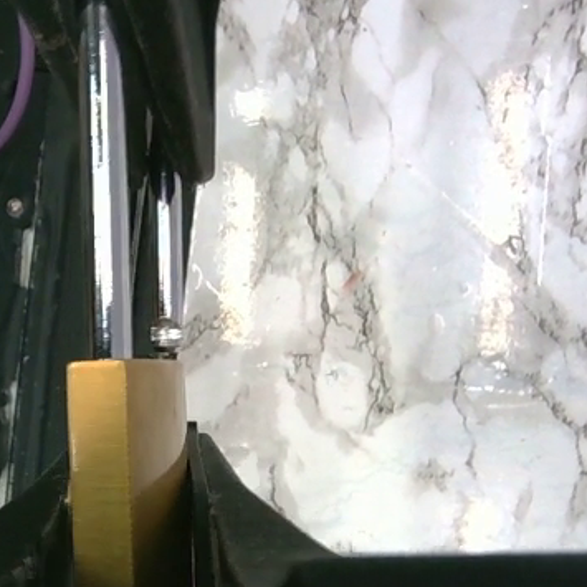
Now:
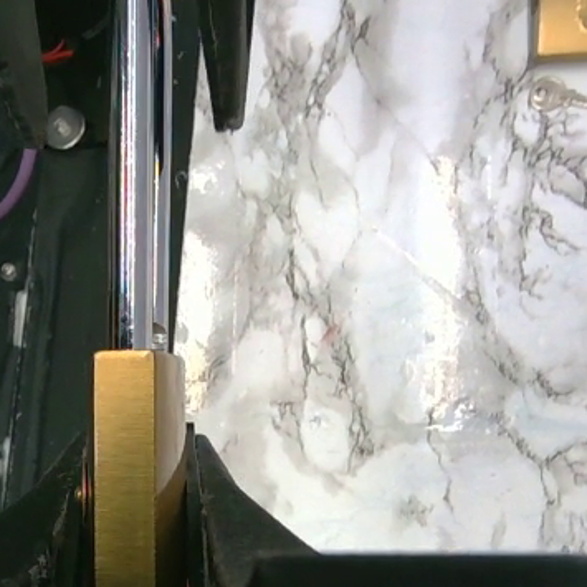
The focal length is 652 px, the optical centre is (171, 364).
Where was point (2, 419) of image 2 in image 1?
[9, 362]
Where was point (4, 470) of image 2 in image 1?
[11, 414]
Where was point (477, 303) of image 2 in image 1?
[519, 250]
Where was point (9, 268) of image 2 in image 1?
[15, 204]
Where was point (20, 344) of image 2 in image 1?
[27, 285]
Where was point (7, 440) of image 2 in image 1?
[14, 384]
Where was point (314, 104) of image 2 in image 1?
[349, 18]
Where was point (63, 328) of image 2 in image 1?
[71, 268]
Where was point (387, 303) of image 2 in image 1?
[418, 248]
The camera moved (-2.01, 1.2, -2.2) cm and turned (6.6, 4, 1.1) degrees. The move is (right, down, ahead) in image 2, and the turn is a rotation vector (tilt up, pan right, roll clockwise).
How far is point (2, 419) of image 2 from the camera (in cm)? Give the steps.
Match in image 1: (9, 362)
Lens distortion: small
Without the rotation = (9, 362) rotated by (-6.6, -4, -1.1) degrees = (-41, 442)
Parallax in x = -41 - 2 = -43 px
Pixels from centre = -41 - 171 = -212 px
Depth = (focal length × move right - pixels from centre × move ahead) / parallax = (652 × (-2.01) - (-212) × (-2.2)) / (-43) = (-1310.52 - 466.4) / (-43) = -1776.92 / (-43) = 41.3 cm
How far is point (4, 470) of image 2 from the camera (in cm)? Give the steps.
Match in image 1: (11, 414)
Lens distortion: small
Without the rotation = (11, 414) rotated by (-6.6, -4, -1.1) degrees = (-39, 496)
Parallax in x = -39 - 4 = -43 px
Pixels from centre = -39 - 171 = -210 px
Depth = (focal length × move right - pixels from centre × move ahead) / parallax = (652 × (-2.01) - (-210) × (-2.2)) / (-43) = (-1310.52 - 462) / (-43) = -1772.52 / (-43) = 41.2 cm
